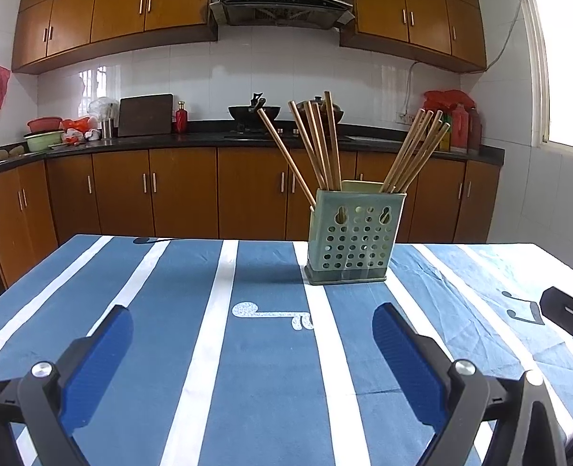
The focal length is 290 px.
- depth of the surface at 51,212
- Depth: 1405 millimetres.
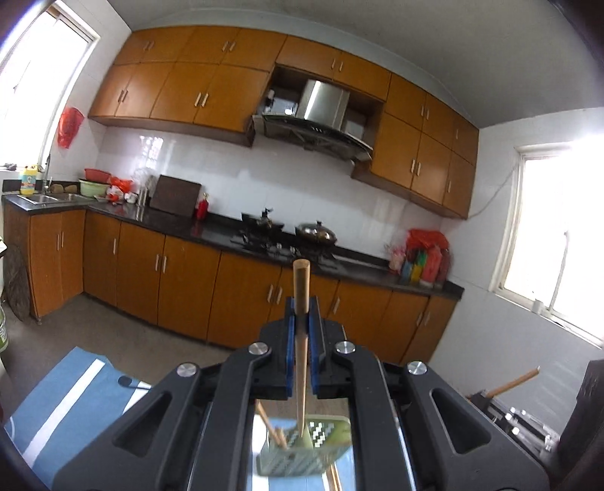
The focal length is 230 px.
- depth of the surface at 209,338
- Depth: 1393 millimetres.
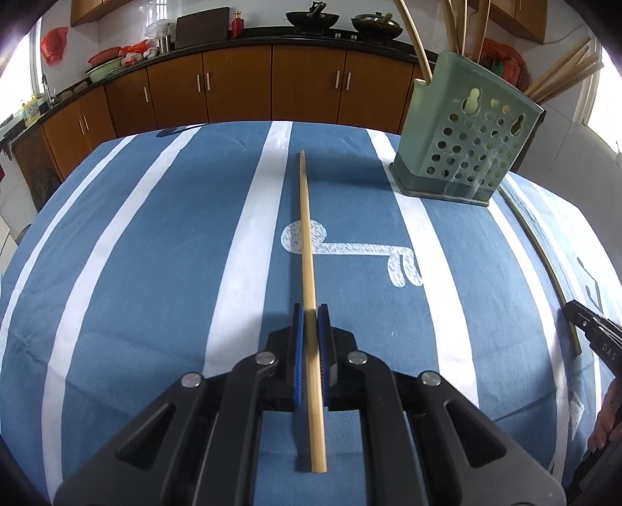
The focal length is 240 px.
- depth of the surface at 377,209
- Depth: 190 millimetres.
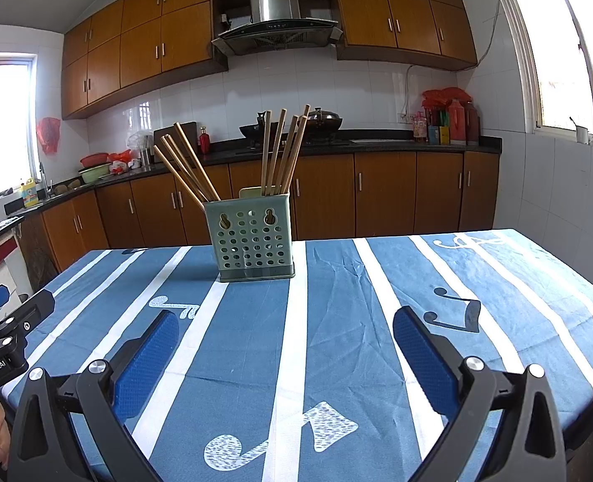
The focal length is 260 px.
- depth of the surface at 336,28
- Depth: 1246 millimetres.
